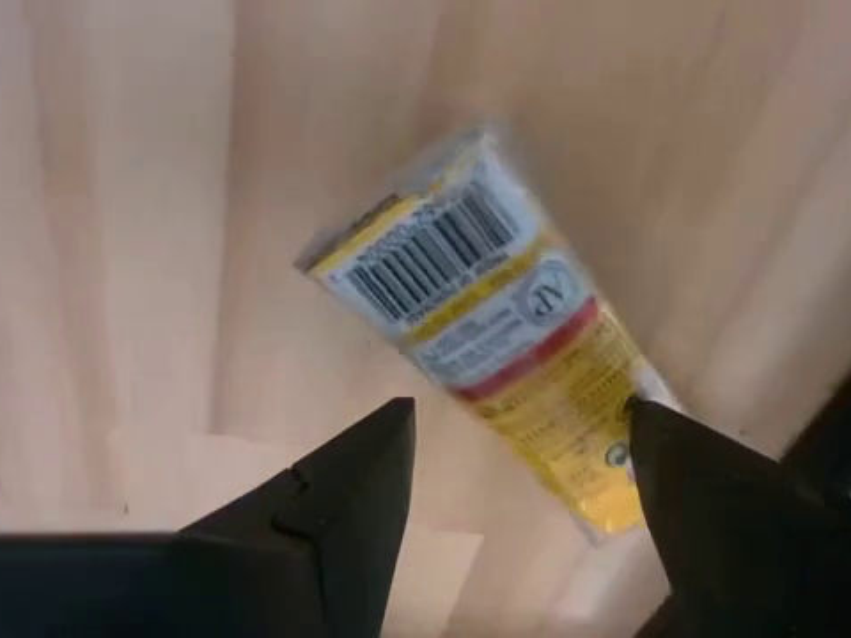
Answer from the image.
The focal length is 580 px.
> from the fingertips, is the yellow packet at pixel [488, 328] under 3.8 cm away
Yes
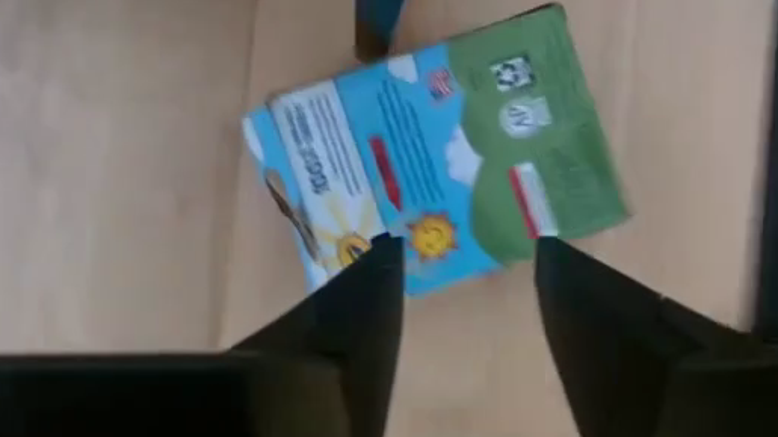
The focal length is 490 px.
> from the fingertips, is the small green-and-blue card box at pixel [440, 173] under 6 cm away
Yes
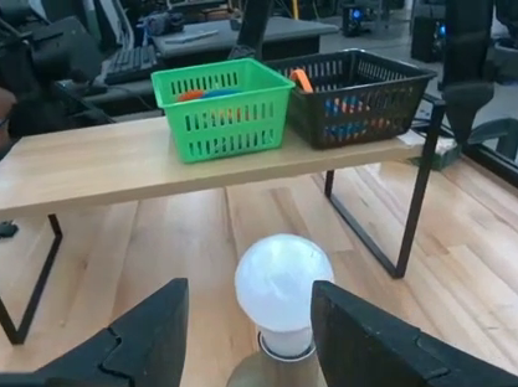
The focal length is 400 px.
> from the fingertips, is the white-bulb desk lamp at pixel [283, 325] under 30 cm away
Yes
